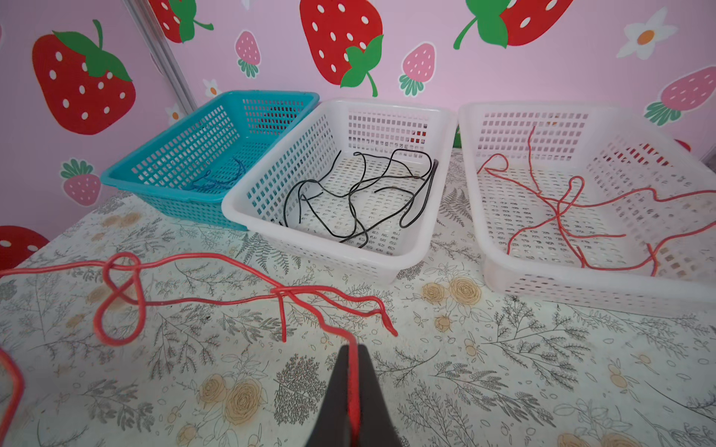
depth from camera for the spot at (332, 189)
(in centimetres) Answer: Along the camera's viewing axis, the spot at (332, 189) is 48.2 centimetres out.
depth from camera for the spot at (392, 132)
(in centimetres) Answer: Along the camera's viewing axis, the spot at (392, 132) is 50.7 centimetres out.
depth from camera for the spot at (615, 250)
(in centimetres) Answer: Along the camera's viewing axis, the spot at (615, 250) is 34.5 centimetres out.
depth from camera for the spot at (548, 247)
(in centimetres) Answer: Along the camera's viewing axis, the spot at (548, 247) is 35.6 centimetres out.
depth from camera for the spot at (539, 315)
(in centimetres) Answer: Along the camera's viewing axis, the spot at (539, 315) is 30.0 centimetres out.
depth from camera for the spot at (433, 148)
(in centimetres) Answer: Along the camera's viewing axis, the spot at (433, 148) is 48.4 centimetres out.
